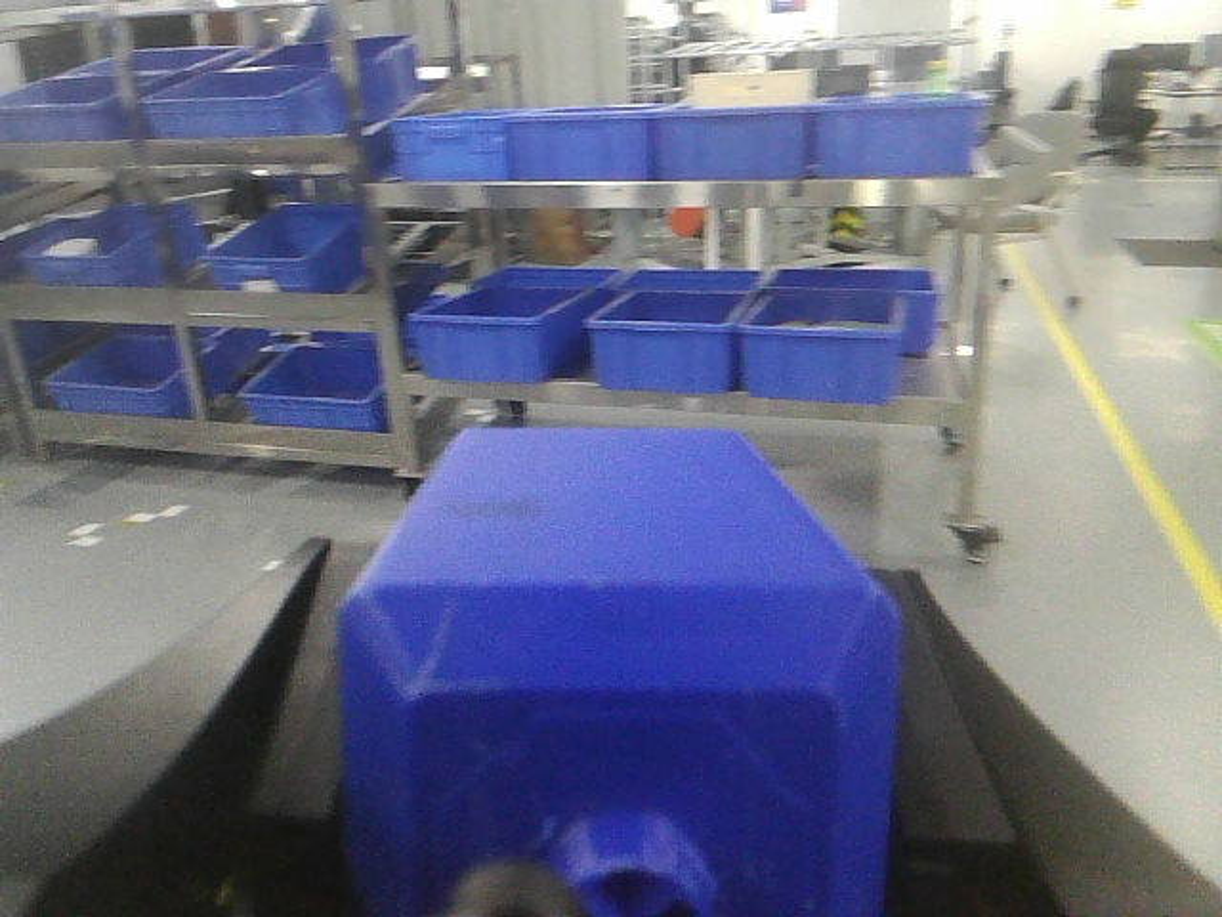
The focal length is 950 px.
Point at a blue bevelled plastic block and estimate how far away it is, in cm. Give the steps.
Location: (621, 667)
Edges: (344, 673), (896, 673)
Apparent size = 896 - 344 = 552 px
Real size ~ 4.5 cm
Distance from the camera = focal length * real size / apparent size = 950 * 4.5 / 552 = 7.7 cm
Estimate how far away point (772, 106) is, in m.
2.016
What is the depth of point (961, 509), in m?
2.084
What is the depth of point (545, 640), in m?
0.074
